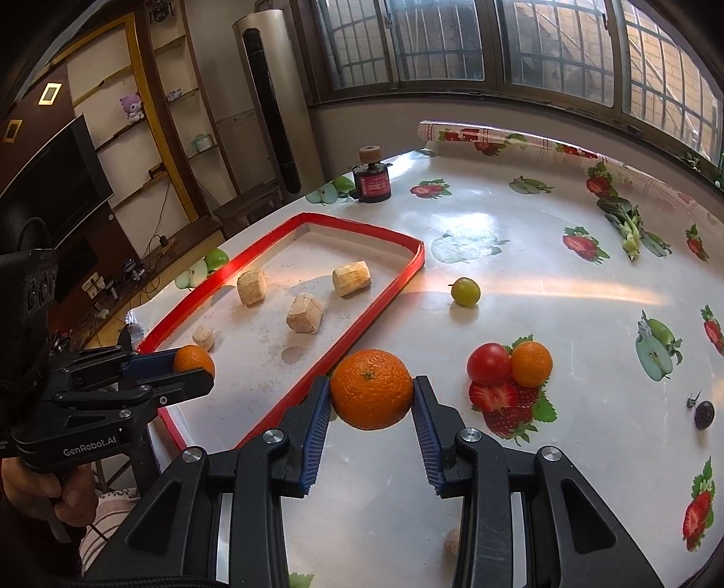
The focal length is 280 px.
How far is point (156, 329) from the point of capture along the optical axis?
261 millimetres

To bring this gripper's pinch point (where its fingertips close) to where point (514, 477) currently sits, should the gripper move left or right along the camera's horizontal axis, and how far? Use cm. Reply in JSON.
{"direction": "right", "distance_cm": 4.1}

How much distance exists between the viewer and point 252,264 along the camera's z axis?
0.344 meters

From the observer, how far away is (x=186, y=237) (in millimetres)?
1589

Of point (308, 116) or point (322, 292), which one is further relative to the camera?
point (308, 116)

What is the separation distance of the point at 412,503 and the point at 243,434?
141 mm

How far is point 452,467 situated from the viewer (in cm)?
7.0

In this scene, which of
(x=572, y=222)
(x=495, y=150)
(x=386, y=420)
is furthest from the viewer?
(x=495, y=150)

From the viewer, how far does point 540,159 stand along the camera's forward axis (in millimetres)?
441

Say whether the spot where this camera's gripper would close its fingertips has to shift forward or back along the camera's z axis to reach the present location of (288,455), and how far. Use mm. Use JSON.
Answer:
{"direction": "back", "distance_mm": 55}

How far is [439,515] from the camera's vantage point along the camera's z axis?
0.456 feet

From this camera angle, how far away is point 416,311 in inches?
10.26

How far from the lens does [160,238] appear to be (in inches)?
57.28

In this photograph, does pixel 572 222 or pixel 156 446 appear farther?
pixel 572 222

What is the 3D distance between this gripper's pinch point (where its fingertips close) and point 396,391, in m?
0.024

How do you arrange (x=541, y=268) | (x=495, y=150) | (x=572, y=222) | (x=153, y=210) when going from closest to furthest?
(x=541, y=268)
(x=572, y=222)
(x=495, y=150)
(x=153, y=210)

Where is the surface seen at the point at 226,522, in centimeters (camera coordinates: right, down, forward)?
(-10.5, 15.4, 14.0)

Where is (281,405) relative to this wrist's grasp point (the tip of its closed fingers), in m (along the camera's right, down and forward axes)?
(-0.063, 0.030, 0.054)

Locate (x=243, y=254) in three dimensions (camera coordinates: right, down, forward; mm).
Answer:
(-164, -75, 333)

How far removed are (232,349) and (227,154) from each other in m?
2.040

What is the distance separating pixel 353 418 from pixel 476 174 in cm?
52.5

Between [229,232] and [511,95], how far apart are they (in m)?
1.772

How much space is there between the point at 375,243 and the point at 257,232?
0.651ft

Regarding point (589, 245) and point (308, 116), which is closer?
point (589, 245)

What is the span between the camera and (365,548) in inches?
5.10

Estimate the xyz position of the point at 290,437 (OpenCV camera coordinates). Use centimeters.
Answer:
(-2.5, 4.0, 8.0)

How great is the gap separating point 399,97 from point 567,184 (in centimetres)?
131.1
